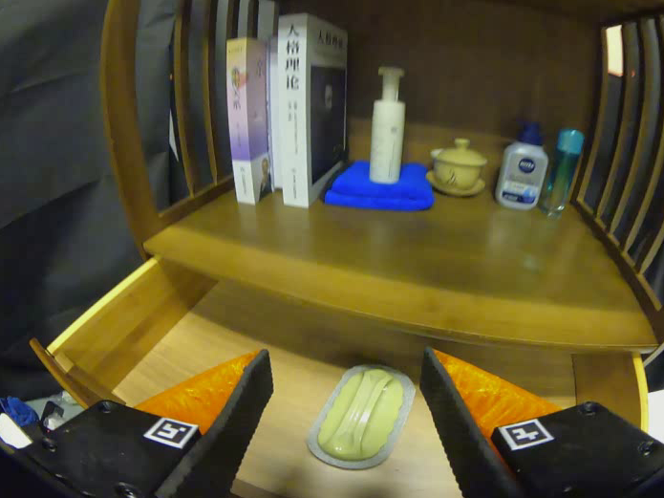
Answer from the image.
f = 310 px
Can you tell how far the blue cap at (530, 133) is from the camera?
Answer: Roughly 0.314 metres.
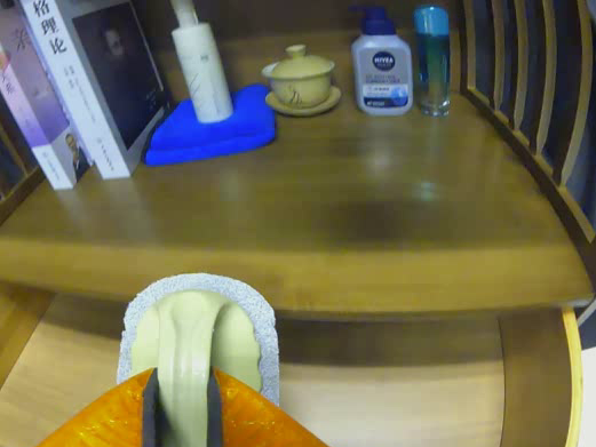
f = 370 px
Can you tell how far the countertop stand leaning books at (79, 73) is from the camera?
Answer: Roughly 0.264 metres.
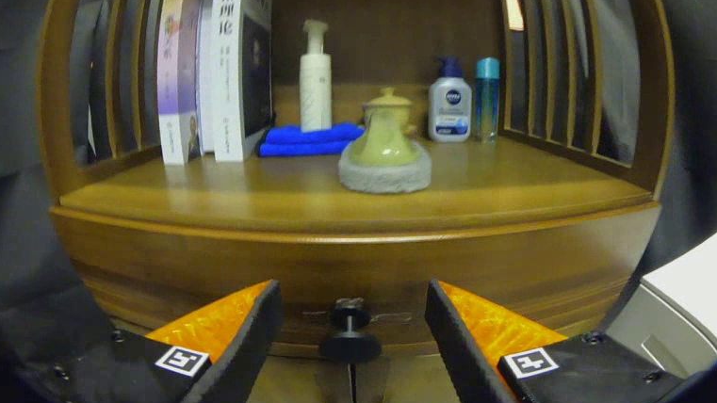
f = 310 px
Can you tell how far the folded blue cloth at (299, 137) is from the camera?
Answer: Roughly 0.338 metres.
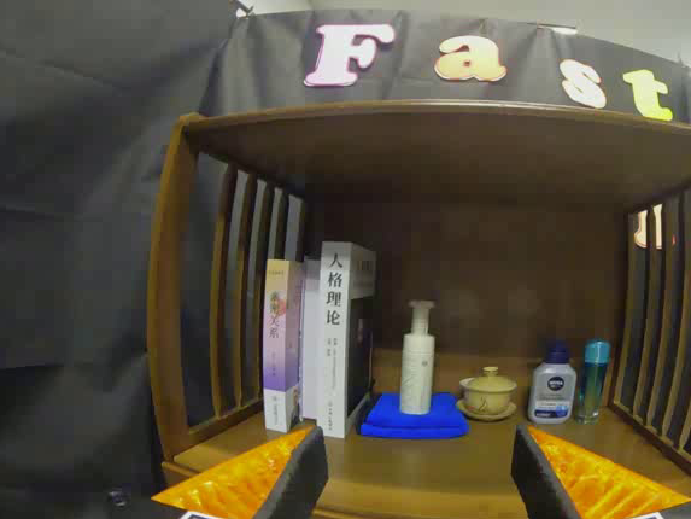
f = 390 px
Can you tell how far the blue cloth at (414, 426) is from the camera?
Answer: Roughly 0.432 metres.
